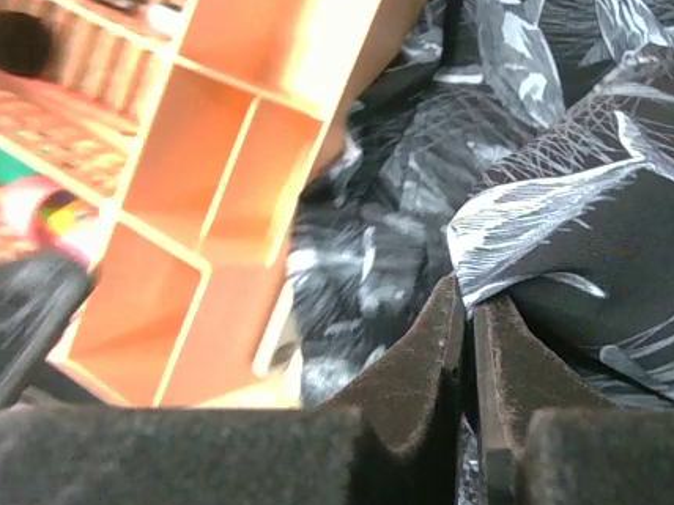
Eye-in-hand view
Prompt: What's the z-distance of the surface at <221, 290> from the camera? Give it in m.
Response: 0.344

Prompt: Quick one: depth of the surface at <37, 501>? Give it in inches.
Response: 1.4

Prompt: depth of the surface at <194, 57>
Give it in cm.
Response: 34.1

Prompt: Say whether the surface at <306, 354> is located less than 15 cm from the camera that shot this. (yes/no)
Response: no

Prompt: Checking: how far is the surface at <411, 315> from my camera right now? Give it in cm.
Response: 32.5

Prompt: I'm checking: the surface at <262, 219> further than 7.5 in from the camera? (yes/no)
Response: yes

